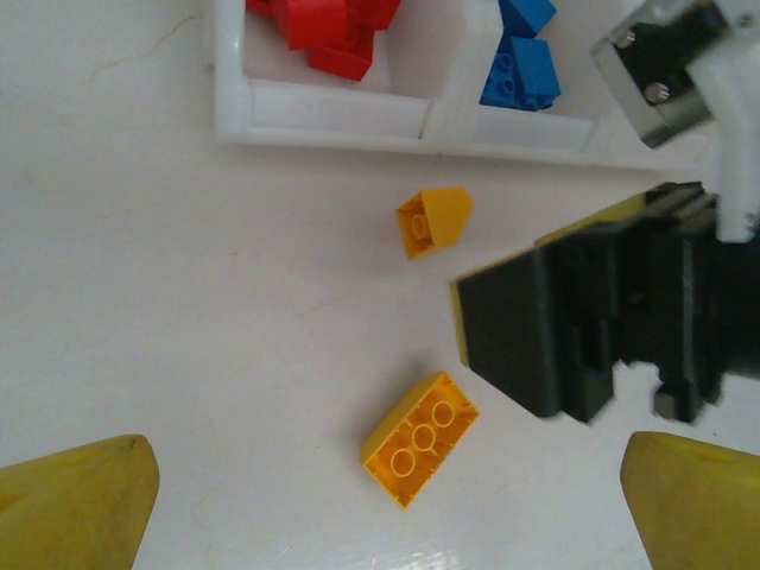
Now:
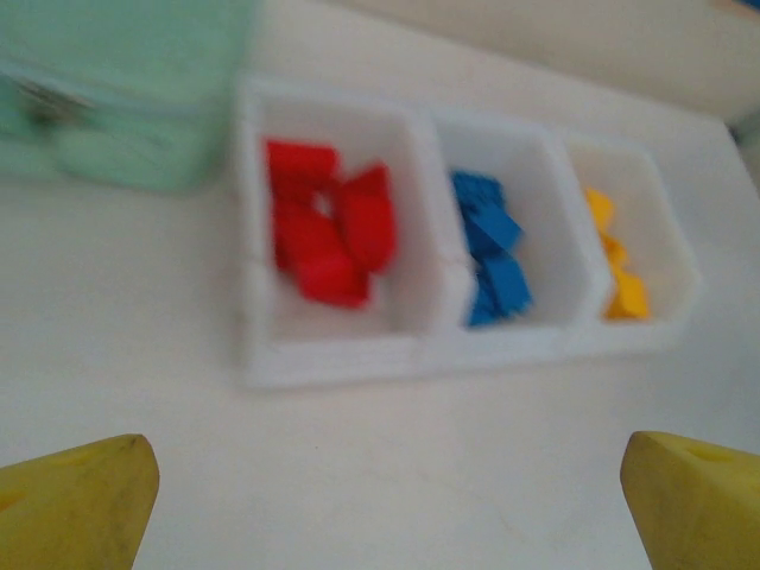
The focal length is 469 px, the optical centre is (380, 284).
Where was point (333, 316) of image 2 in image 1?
[323, 86]
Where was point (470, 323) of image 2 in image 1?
[488, 103]
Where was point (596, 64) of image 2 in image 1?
out of view
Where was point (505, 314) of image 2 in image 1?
[527, 102]
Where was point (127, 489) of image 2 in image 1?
on the gripper
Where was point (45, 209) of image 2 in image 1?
out of view
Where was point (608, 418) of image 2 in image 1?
hidden
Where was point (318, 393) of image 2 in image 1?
[304, 173]
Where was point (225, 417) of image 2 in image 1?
[190, 185]
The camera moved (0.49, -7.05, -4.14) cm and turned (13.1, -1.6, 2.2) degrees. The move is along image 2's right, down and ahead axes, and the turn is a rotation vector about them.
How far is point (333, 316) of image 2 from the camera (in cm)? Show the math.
Match in image 1: (323, 86)
Lens distortion: small
With the camera's turn undone = (323, 86) rotated by (-13.1, 1.6, -2.2) degrees = (334, 205)
Shift in y = 205 − 316 = -111 px
Pixels from centre = 205 − 284 = -79 px
Depth = (focal length × move down − pixels from centre × move ahead) / shift = (469 × (-7.05) − (-79) × (-4.14)) / (-111) = (-3306.45 − 327.06) / (-111) = -3633.51 / (-111) = 32.7 cm
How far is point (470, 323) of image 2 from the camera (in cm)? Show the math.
Match in image 1: (488, 103)
Lens distortion: small
With the camera's turn undone = (488, 103) rotated by (-13.1, 1.6, -2.2) degrees = (490, 213)
Shift in y = 213 − 323 = -110 px
Pixels from centre = 213 − 284 = -71 px
Depth = (focal length × move down − pixels from centre × move ahead) / shift = (469 × (-7.05) − (-71) × (-4.14)) / (-110) = (-3306.45 − 293.94) / (-110) = -3600.39 / (-110) = 32.7 cm
